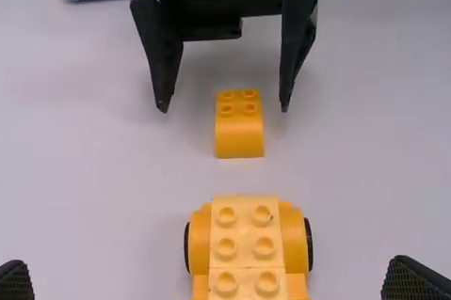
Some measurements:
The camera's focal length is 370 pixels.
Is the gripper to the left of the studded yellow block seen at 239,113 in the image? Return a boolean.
True

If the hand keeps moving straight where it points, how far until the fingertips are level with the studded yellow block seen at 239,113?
Approx. 0.159 meters

